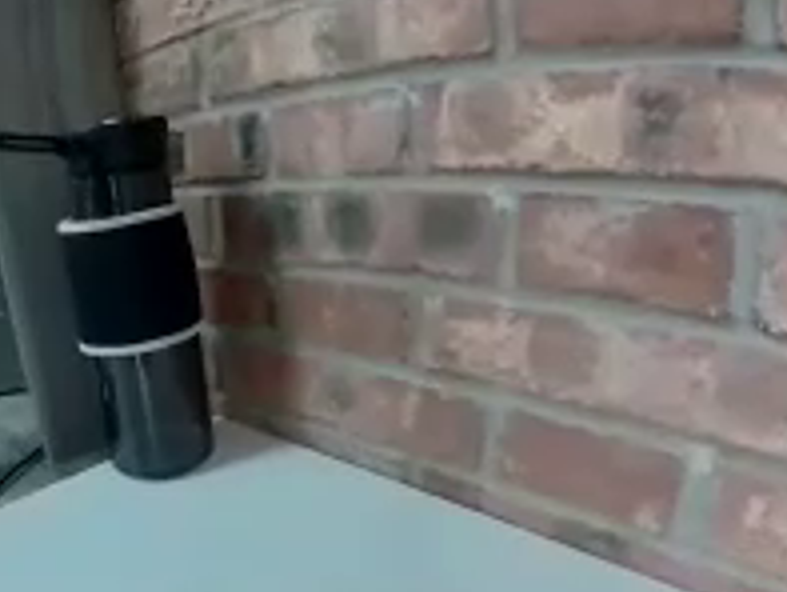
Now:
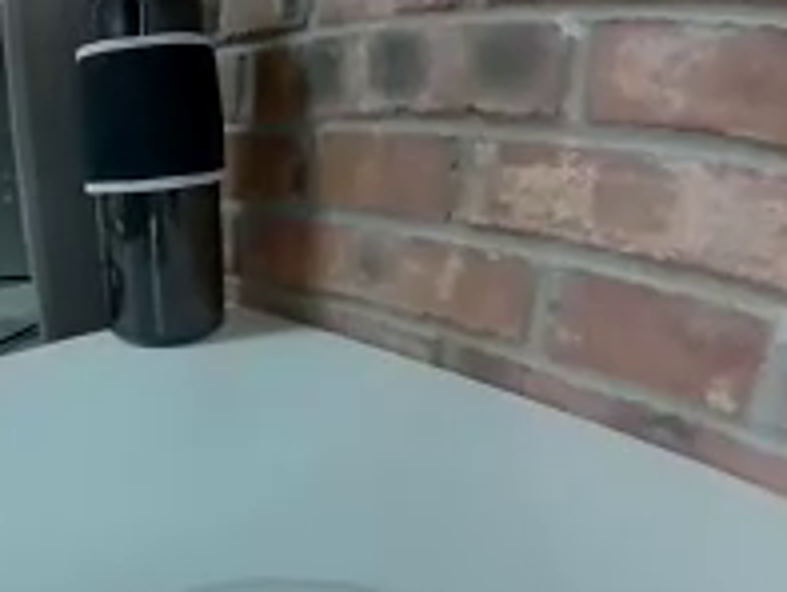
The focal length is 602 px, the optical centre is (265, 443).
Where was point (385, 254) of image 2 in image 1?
[352, 387]
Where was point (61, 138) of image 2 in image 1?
[50, 285]
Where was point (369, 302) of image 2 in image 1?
[341, 427]
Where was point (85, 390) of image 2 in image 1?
[93, 520]
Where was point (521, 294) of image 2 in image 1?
[472, 428]
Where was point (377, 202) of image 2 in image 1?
[341, 341]
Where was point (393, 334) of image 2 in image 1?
[364, 454]
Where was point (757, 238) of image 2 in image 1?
[670, 390]
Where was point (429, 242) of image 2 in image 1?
[390, 380]
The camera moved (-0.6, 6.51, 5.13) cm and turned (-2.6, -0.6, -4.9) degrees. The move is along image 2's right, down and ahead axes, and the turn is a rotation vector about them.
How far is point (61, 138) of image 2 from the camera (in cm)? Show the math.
In image 1: (50, 285)
Lens distortion: too large to triangulate
Depth by eye: about 42.9 cm
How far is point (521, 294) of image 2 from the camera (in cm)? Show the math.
In image 1: (472, 428)
Lens distortion: too large to triangulate
Depth by eye: about 30.1 cm
